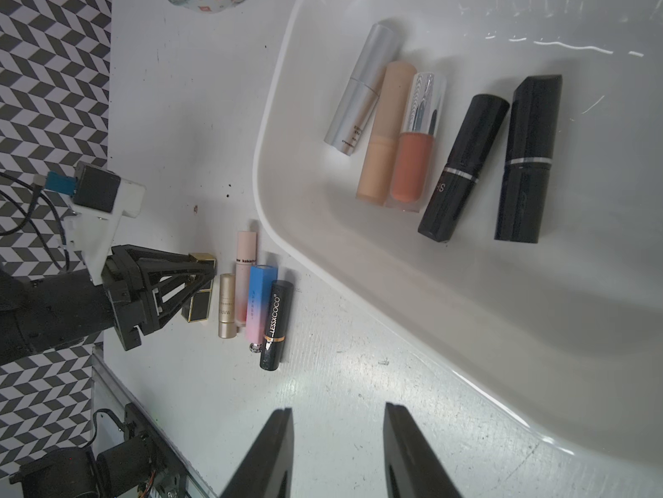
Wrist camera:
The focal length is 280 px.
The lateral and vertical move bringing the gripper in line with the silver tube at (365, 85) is 2.5 centimetres to the right and 10.0 centimetres up.
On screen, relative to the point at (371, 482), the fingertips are higher.
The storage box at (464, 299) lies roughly 11.8 centimetres from the fingertips.
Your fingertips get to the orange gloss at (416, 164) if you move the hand 5.3 centimetres to the right, 5.8 centimetres up and 11.5 centimetres forward.
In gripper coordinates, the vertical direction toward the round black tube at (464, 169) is up.
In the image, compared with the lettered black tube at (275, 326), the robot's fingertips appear lower.
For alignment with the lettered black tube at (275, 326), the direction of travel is left.
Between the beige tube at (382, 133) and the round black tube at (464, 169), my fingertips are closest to the round black tube.
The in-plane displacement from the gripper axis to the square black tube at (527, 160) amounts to 9.5 centimetres to the right and 6.6 centimetres up.
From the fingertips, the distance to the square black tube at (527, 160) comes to 14.1 centimetres.
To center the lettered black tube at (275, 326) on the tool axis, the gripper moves 4.6 centimetres to the left and 7.9 centimetres down.
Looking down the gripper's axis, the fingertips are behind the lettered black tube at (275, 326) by 14.0 centimetres.
